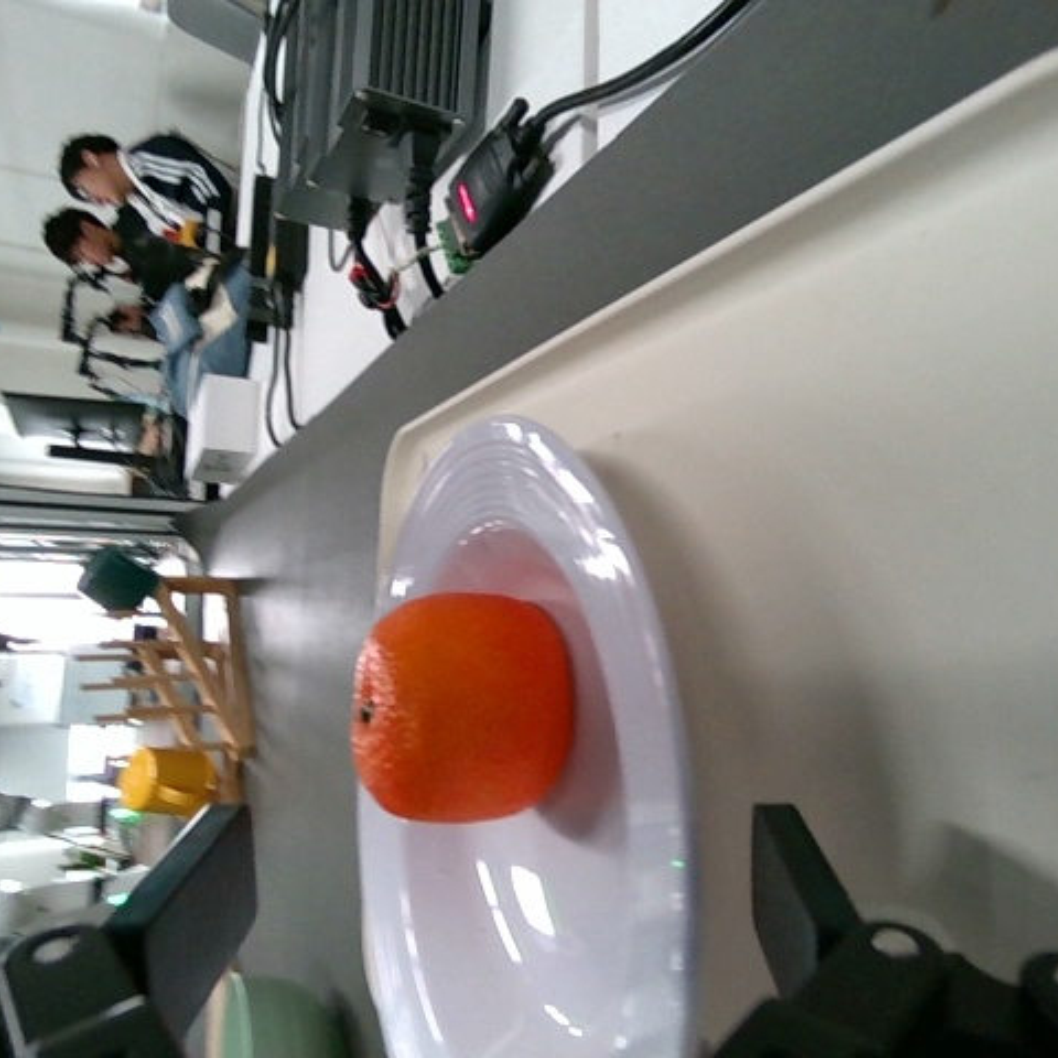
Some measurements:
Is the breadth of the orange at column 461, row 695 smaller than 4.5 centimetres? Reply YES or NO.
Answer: NO
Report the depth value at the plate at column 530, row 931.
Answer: 0.272 metres
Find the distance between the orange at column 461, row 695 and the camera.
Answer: 0.234 metres
